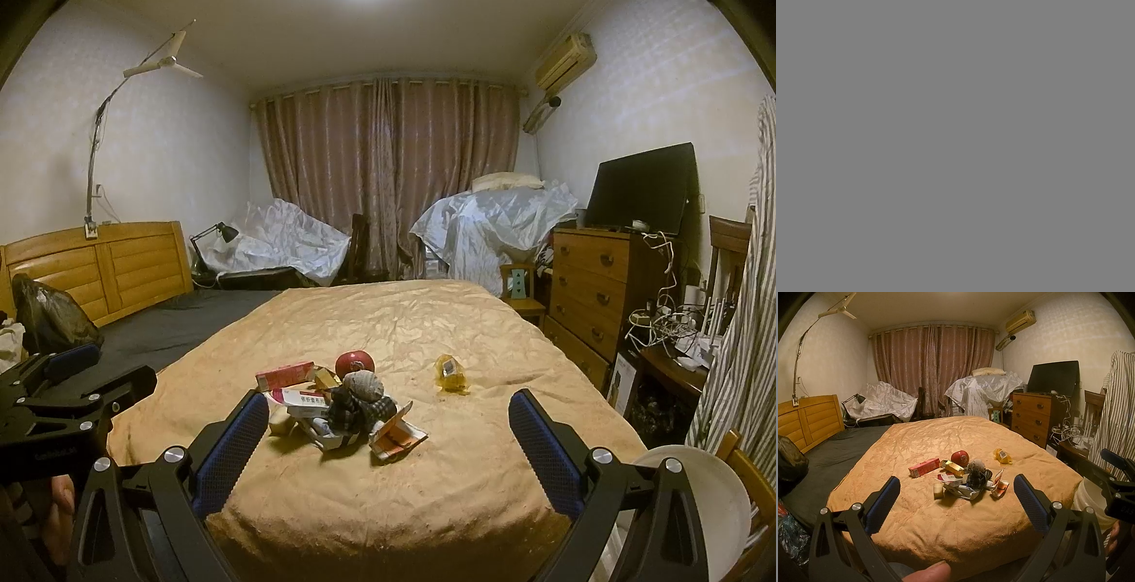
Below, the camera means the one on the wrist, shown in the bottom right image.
Measured from the camera, the drawer chest at <1032, 417> is 1.49m away.
In camera coordinates, the gold carton at <954, 468> has a depth of 0.46m.
Measured point to point, the bed cover at <947, 517> and the red box at <924, 467> are 0.24m apart.
Taking depth into account, the red apple at <959, 458> and the drawer chest at <1032, 417> are 1.36m apart.
